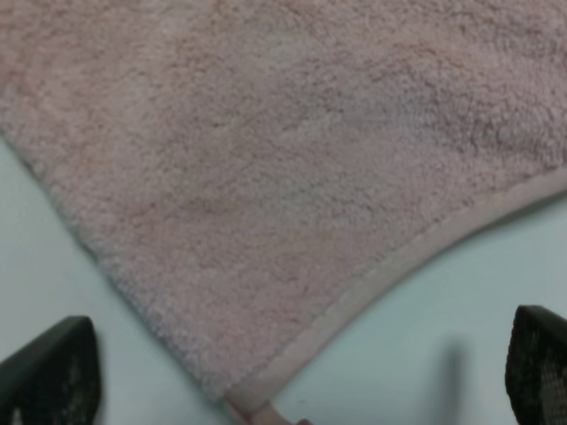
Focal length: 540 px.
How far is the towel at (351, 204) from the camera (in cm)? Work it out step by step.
Actual size ≈ 10.4 cm
Edges: (57, 204), (524, 204)
Size in the image = 524 - 57 = 467 px
Distance from the camera = focal length · actual size / size in the image = 540 · 10.4 / 467 = 12.0 cm
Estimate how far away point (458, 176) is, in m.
0.126
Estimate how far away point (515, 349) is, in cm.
11.0
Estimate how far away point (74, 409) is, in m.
0.101
